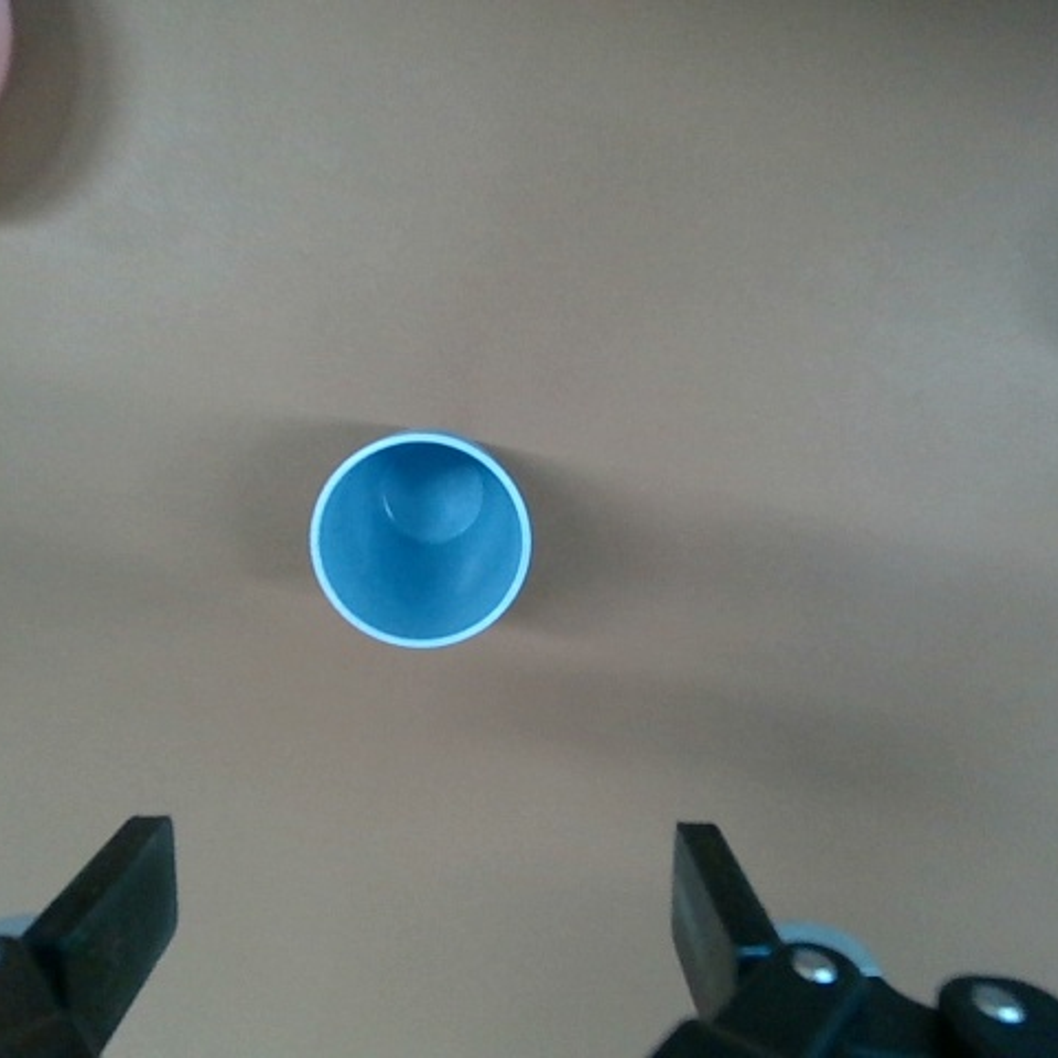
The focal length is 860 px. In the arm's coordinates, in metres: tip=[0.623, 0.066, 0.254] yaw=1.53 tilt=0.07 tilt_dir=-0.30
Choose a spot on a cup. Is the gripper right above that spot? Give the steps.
Cup: at (422, 527)
Going straight down, the gripper lands at: (464, 604)
Offset right in the image ≈ -0.023 m
Offset up in the image ≈ 0.016 m
Image right, in the arm's axes = (cos(yaw), sin(yaw)) = (cos(1.53), sin(1.53)) = (0.041, 0.999)
Image up, in the arm's axes = (-sin(yaw), cos(yaw)) = (-0.999, 0.041)
Move = offset right * image right + offset up * image up = -0.023 * (0.041, 0.999) + 0.016 * (-0.999, 0.041) = (-0.017, -0.022) m
Goal = tip + move = (0.623, 0.066) + (-0.017, -0.022) = (0.606, 0.044) m
Length of the move = sqrt((-0.017)^2 + (-0.022)^2) = 0.028 m
Lined up (within 0.02 m)? 0.028 >= 0.02, so no
